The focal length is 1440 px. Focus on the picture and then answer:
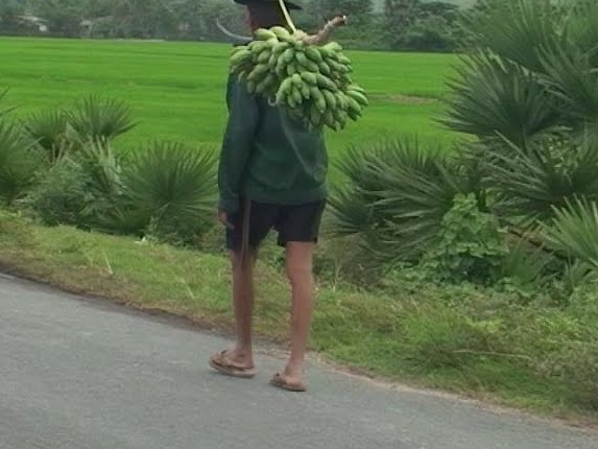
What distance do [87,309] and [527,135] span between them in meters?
4.00

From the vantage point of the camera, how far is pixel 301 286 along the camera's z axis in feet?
21.9

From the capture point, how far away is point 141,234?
506 inches

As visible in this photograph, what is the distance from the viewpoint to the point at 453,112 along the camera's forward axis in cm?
1133

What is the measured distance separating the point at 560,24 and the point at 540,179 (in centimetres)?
136

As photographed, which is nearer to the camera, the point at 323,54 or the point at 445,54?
the point at 323,54

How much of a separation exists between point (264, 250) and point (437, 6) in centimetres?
3267

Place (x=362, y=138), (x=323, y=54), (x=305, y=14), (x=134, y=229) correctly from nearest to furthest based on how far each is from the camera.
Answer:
(x=323, y=54) < (x=305, y=14) < (x=134, y=229) < (x=362, y=138)

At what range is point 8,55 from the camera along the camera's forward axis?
48.7 metres

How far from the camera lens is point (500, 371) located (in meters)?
7.00

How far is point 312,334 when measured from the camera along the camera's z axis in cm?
795

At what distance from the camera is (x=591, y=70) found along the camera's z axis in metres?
10.7

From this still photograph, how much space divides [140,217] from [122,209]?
25cm

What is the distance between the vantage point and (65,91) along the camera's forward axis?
103ft

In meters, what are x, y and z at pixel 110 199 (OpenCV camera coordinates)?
(-1.72, -0.22, 13.10)

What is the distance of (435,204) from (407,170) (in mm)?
428

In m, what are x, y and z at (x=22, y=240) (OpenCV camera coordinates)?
(-2.11, 0.12, 10.97)

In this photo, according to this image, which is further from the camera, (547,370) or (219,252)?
(219,252)

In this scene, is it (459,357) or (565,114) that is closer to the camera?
(459,357)

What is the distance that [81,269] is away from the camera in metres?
9.74

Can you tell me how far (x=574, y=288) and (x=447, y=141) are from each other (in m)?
8.27

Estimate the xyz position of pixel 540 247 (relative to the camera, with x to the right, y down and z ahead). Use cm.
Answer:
(177, 17, 1059)

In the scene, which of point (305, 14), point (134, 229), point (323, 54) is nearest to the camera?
point (323, 54)
